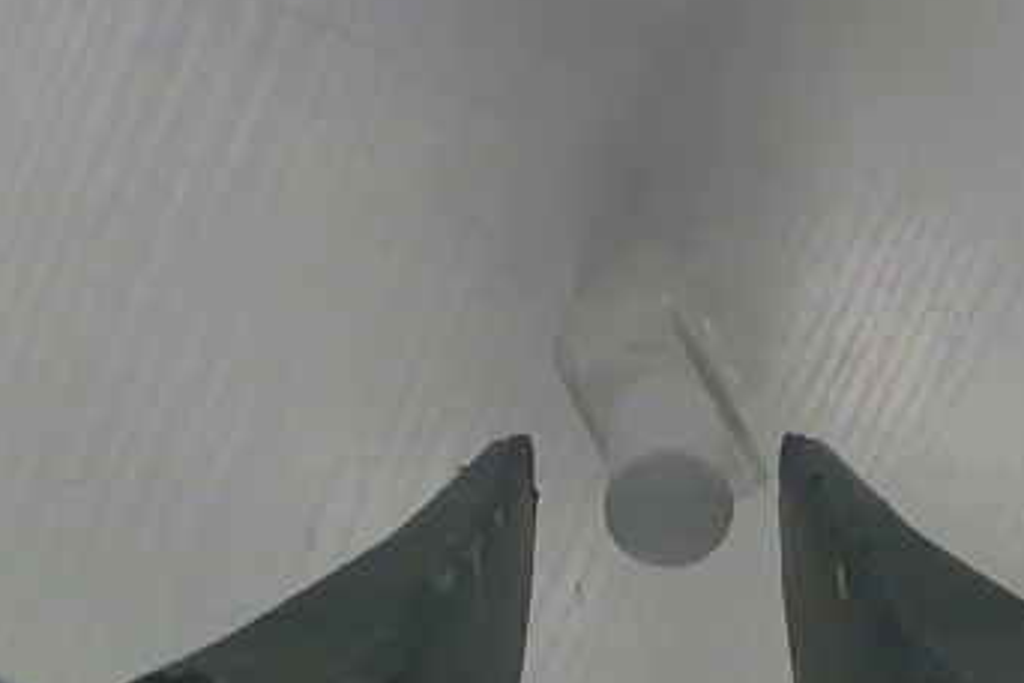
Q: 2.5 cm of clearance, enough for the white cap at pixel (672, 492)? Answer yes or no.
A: yes
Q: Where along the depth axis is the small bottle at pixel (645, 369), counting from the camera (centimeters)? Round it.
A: 16 cm
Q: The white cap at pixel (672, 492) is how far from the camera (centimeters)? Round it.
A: 13 cm
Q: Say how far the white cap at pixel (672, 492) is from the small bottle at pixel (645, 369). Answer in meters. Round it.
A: 0.03 m
